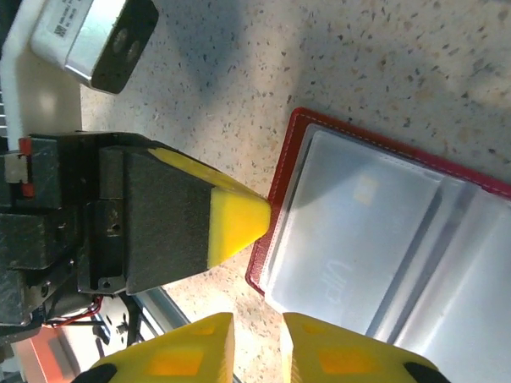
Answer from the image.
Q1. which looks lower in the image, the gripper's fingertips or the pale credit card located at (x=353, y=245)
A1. The gripper's fingertips are lower in the image.

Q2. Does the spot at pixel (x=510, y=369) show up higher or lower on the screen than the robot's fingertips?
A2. In the shot, the spot at pixel (x=510, y=369) appears lower than the robot's fingertips.

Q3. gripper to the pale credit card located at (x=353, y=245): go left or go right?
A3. My answer: right.

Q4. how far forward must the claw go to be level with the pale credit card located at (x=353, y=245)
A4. About 1.9 inches along the axis.

